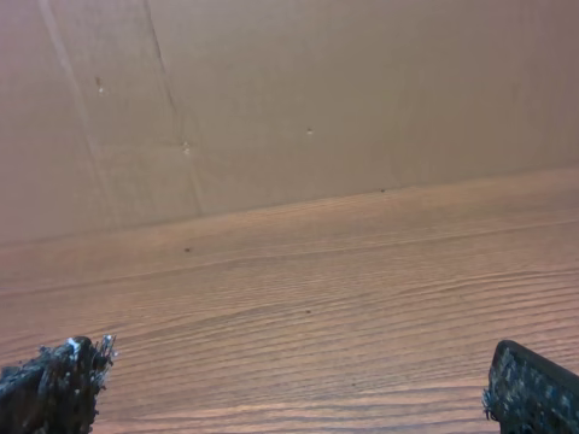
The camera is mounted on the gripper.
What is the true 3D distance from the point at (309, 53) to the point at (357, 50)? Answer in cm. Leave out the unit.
6.7
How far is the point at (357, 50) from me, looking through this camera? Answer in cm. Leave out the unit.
54.1
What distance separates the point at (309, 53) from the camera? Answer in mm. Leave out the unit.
545
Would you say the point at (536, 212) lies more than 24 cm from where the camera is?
yes
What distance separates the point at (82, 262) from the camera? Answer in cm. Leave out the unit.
57.5
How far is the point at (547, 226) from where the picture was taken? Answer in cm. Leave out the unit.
45.7
